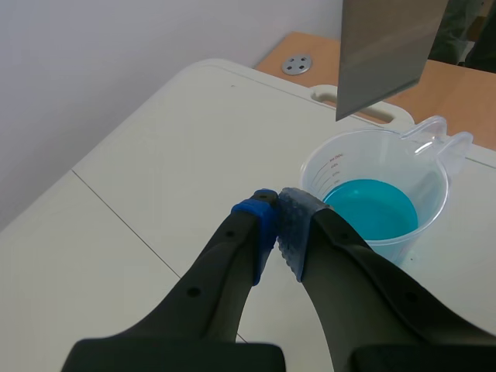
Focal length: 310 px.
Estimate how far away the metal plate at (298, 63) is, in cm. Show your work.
Physical size ≈ 7.1 cm
Edges: (283, 64), (311, 64)
Size in pixels = 311 − 283 = 28 px
Depth = focal length × physical size / size in pixels = 310 × 7.1 / 28 = 78.6 cm
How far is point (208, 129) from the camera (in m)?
0.391
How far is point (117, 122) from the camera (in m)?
0.585
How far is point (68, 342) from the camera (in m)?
0.284
